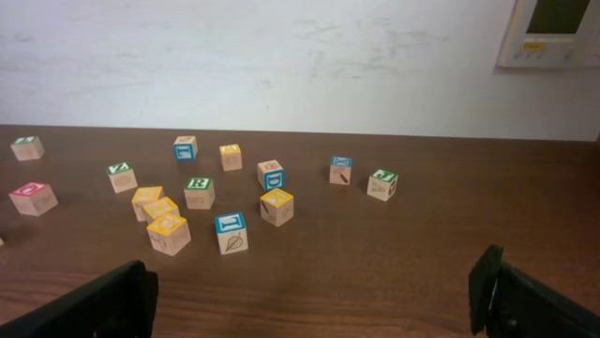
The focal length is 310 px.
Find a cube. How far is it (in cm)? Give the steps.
Location: (34, 198)
Endpoints: (26, 185), (42, 214)
Apparent size = sqrt((42 - 26)^2 + (214 - 185)^2) = 33 px
Actual size: about 4.1 cm
Distance = focal length * actual size / apparent size = 310 * 4.1 / 33 = 38.5 cm
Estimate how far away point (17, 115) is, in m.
0.641
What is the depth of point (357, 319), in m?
0.266
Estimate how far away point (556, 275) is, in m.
0.309
